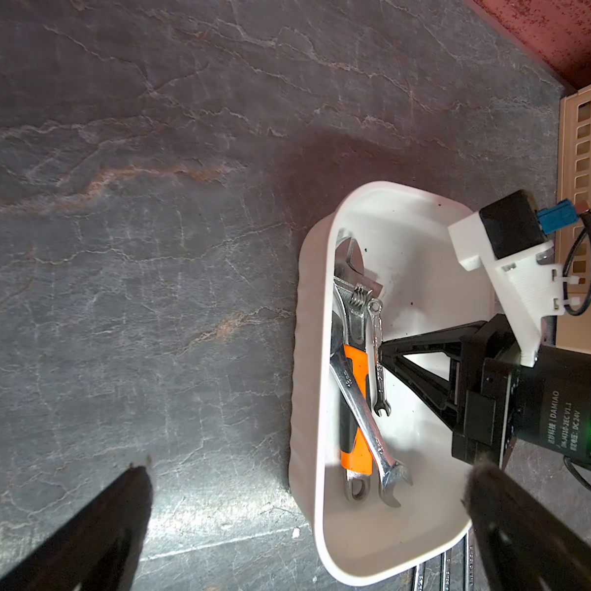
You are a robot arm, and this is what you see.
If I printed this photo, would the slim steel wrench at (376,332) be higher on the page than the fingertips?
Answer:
Yes.
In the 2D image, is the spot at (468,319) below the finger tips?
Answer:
No.
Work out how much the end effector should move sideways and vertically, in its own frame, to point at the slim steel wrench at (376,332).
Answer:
Move 58 millimeters to the right and 70 millimeters down.
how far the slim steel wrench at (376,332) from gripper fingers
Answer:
I estimate 202 millimeters.
